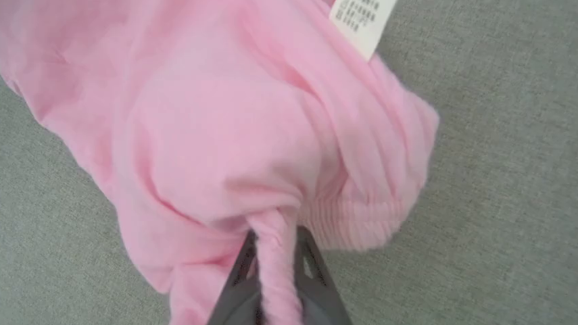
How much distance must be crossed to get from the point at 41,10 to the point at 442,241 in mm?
262

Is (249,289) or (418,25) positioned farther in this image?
(418,25)

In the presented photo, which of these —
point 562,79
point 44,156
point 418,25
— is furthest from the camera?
point 44,156

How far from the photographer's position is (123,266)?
0.630 feet

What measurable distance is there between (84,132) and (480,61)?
21.9 centimetres

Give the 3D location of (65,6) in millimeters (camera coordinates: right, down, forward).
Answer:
(-137, -96, 207)

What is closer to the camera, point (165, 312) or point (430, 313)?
point (430, 313)

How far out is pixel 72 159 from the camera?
21.8 centimetres

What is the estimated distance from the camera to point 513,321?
0.456ft

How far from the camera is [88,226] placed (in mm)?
205

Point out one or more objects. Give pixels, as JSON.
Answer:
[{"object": "garment", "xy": [201, 106]}, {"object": "label", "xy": [371, 0]}]

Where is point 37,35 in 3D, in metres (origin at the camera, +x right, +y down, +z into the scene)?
(-0.154, -0.078, 0.204)

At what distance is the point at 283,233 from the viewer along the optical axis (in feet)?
0.293

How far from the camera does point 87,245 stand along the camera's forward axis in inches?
7.97

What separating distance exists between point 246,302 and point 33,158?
23.7 centimetres

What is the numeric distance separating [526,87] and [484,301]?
10.7 centimetres

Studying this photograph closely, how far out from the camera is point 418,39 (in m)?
0.191

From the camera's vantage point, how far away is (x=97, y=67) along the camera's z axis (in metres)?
0.202
